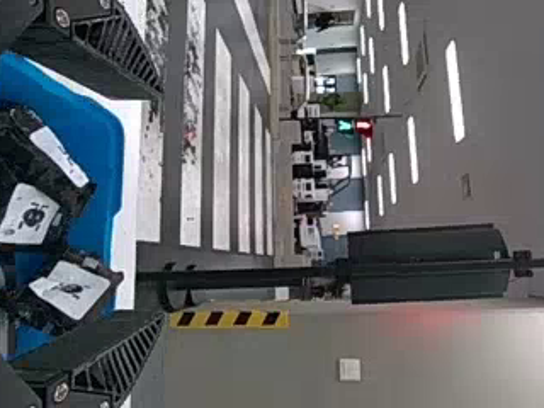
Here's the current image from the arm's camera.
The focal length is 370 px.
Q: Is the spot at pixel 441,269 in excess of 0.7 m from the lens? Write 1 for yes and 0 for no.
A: 1
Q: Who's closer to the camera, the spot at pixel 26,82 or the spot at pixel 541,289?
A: The spot at pixel 26,82.
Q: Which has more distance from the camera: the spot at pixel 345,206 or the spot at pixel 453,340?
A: Farther: the spot at pixel 345,206
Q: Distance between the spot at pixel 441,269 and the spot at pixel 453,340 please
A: Just about 0.91 m.
